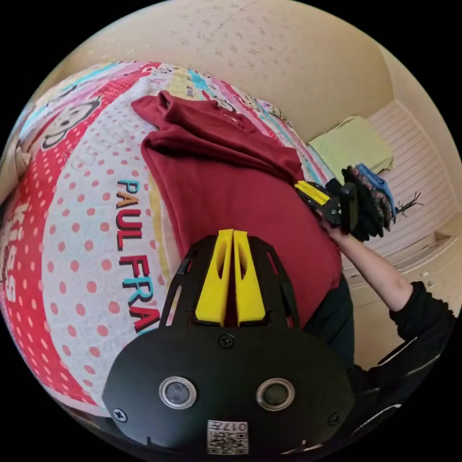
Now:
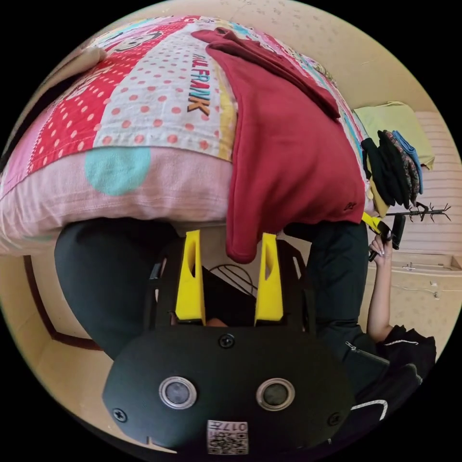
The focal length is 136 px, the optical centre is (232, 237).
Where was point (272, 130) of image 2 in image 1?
hidden
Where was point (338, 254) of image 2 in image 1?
[325, 325]
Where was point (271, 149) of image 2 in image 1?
hidden
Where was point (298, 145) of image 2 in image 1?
hidden
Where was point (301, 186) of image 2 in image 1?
hidden
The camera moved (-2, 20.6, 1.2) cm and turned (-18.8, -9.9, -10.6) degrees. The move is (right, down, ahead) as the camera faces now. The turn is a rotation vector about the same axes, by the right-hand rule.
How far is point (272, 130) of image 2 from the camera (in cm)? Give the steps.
Same point in image 1: hidden, so can't triangulate
Estimated depth ~ 14.4 cm
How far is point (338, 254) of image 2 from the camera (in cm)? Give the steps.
Same point in image 1: (325, 325)
Lens distortion: too large to triangulate
Estimated depth ~ 40.8 cm
